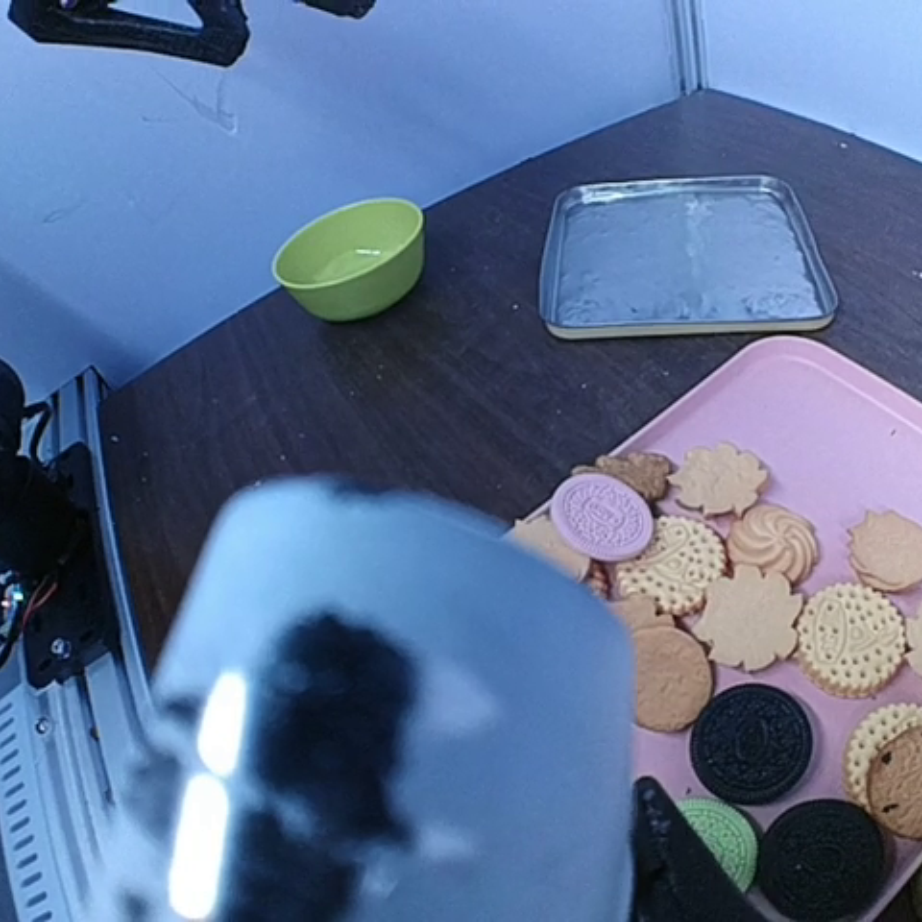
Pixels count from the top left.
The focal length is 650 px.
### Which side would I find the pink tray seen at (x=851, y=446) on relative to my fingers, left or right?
Right.

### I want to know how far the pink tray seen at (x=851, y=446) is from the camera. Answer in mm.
295mm.

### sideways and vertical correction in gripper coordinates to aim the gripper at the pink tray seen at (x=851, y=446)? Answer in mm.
Right: 169mm, then down: 27mm.

